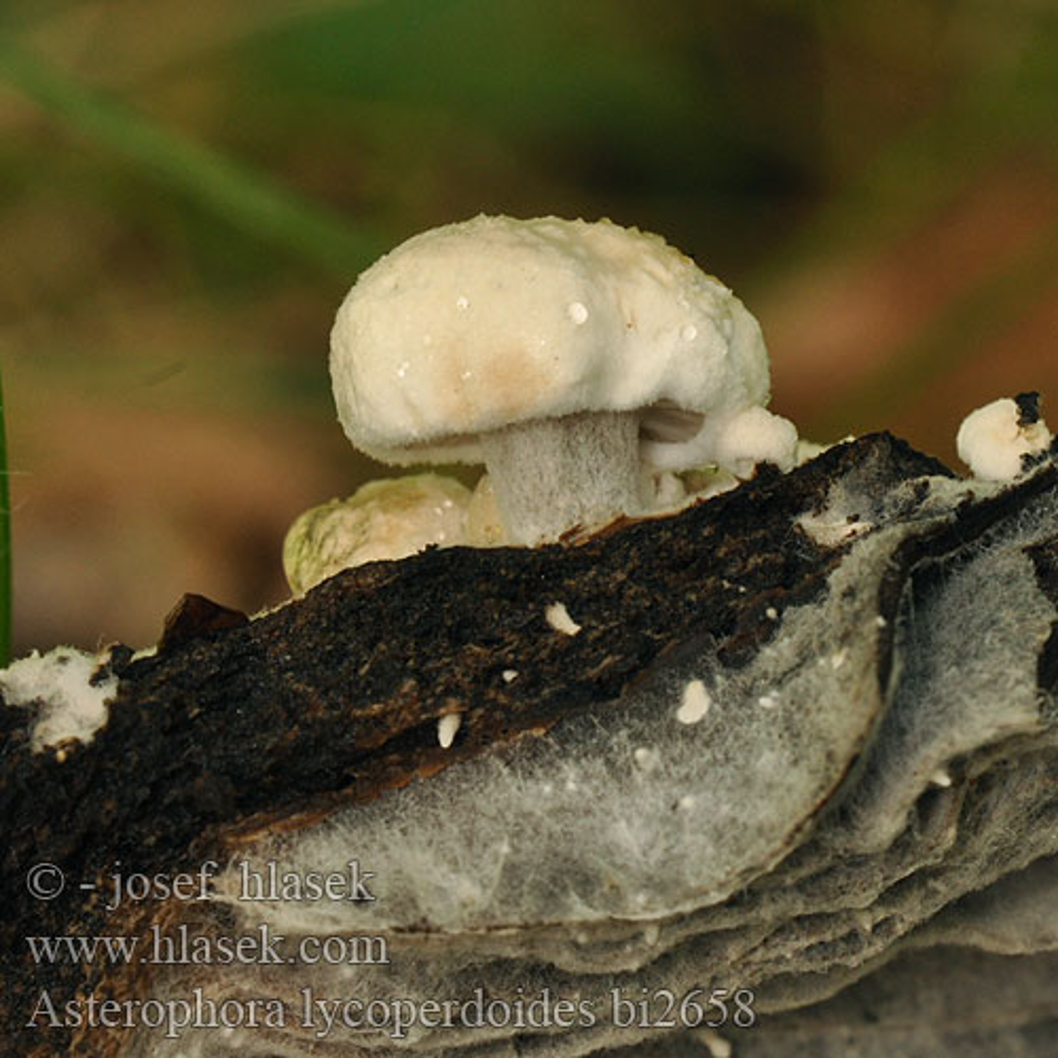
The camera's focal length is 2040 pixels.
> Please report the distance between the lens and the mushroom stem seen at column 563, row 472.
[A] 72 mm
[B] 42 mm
[A] 72 mm
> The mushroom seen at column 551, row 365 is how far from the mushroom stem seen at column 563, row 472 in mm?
6 mm
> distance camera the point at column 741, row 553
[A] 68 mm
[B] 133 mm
[A] 68 mm
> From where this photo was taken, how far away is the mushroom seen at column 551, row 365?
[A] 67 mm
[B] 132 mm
[A] 67 mm
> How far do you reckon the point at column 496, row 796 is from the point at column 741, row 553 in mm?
12 mm
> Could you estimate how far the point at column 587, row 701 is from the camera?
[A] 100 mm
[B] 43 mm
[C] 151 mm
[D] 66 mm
[D] 66 mm
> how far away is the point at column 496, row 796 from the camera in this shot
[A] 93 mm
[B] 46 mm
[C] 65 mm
[C] 65 mm
